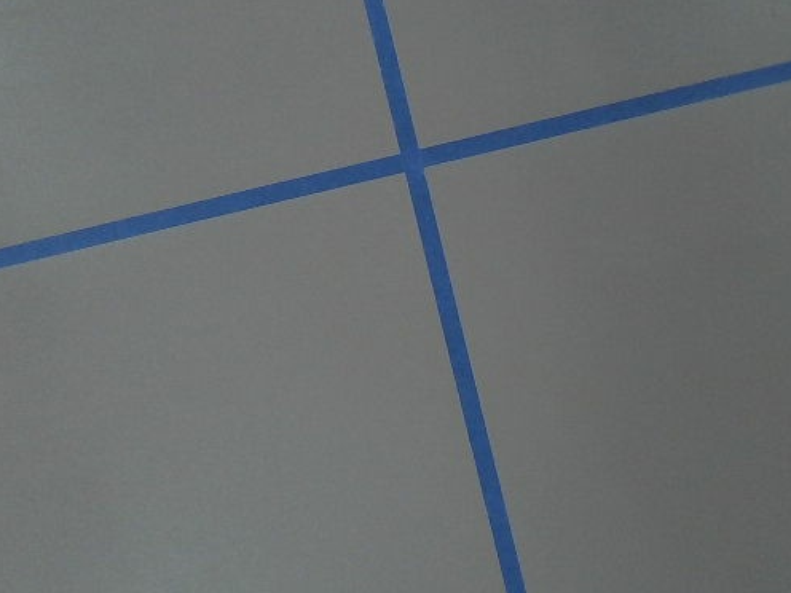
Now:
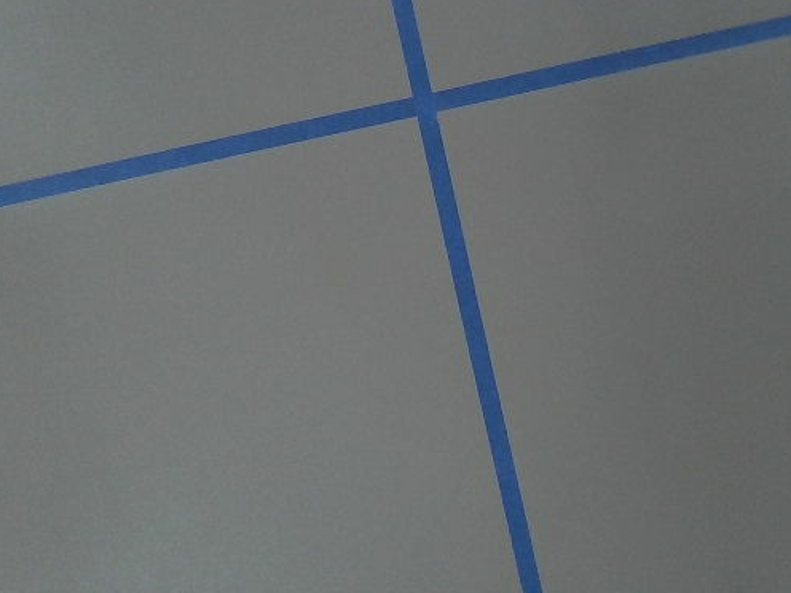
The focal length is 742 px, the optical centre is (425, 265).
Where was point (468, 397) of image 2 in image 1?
[459, 442]
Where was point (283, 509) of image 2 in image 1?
[282, 554]
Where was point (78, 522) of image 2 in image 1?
[85, 569]
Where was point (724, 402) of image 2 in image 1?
[710, 443]
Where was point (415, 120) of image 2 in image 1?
[403, 175]
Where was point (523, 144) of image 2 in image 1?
[509, 196]
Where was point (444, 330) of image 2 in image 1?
[435, 378]
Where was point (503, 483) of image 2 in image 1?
[495, 526]
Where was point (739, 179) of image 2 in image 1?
[718, 226]
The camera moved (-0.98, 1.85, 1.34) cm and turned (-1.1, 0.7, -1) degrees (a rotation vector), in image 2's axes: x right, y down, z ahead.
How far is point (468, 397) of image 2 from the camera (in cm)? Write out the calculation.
In image 1: (459, 442)
Lens distortion: small
With the camera's turn undone = (459, 442) rotated by (1.1, -0.7, 1) degrees = (447, 427)
Parallax in y = 427 - 397 = 30 px
Pixels from centre = 427 - 265 = 162 px
Depth = (focal length · move down - pixels from centre · move ahead) / parallax = (742 · 1.85 - 162 · 1.34) / 30 = (1372.7 - 217.08) / 30 = 1155.62 / 30 = 38.5 cm
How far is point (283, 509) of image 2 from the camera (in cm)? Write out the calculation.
In image 1: (282, 554)
Lens distortion: small
With the camera's turn undone = (282, 554) rotated by (1.1, -0.7, 1) degrees = (269, 536)
Parallax in y = 536 - 509 = 27 px
Pixels from centre = 536 - 265 = 271 px
Depth = (focal length · move down - pixels from centre · move ahead) / parallax = (742 · 1.85 - 271 · 1.34) / 27 = (1372.7 - 363.14) / 27 = 1009.56 / 27 = 37.4 cm
